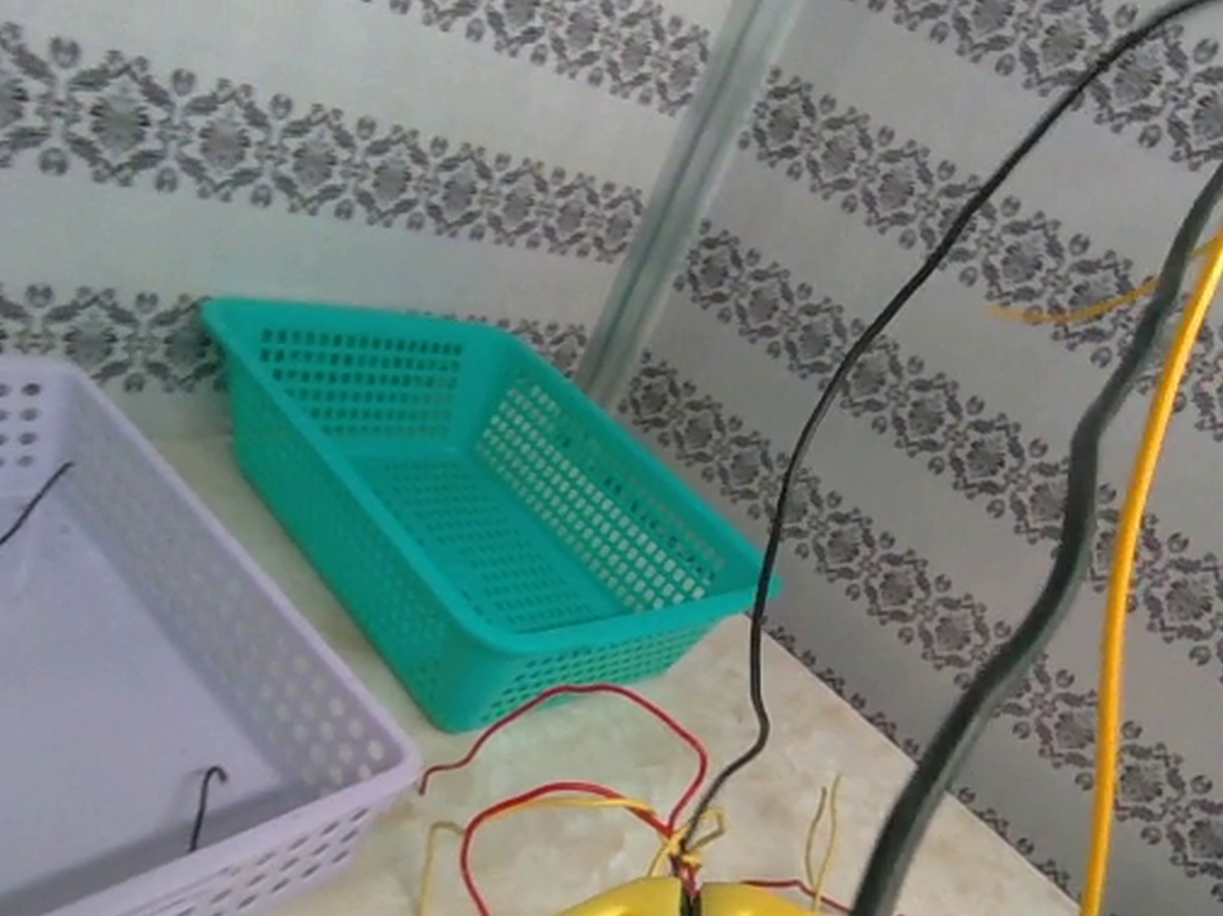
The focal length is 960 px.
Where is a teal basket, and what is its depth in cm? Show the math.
Pixel: (509, 546)
Edge pixels: (342, 309), (629, 682)
Span in the image = sqrt((629 - 342)^2 + (682 - 309)^2) = 471 px
Physical span: about 33.6 cm
Distance = focal length * physical span / span in the image = 960 * 33.6 / 471 = 68.5 cm
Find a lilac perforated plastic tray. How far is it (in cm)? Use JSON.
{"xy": [115, 655], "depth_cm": 47.7}
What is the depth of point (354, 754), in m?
0.422
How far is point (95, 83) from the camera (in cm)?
49.2
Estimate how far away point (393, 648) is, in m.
0.541
